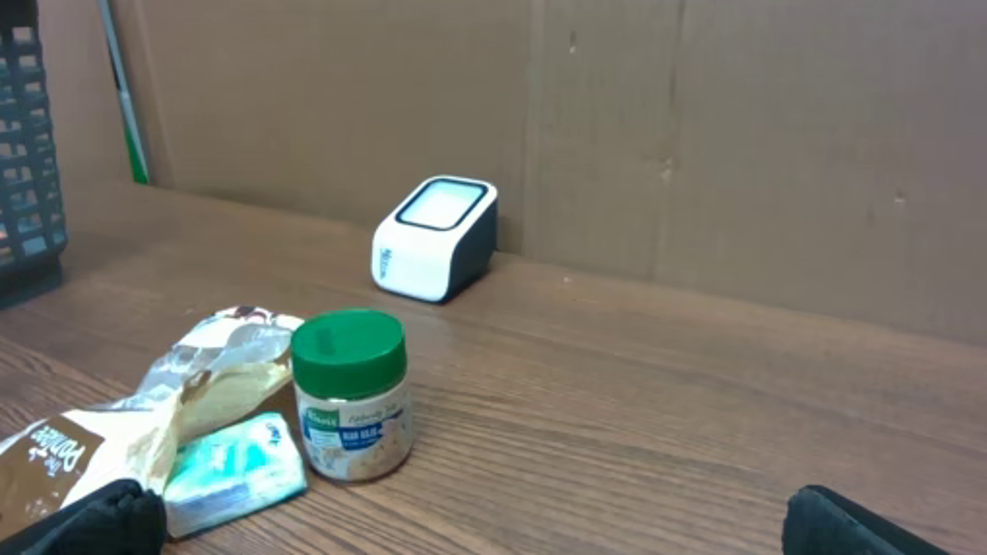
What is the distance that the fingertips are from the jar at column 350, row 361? Close to 25.7 centimeters.
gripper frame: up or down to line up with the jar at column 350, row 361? Move down.
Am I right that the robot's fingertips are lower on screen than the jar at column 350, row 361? Yes.
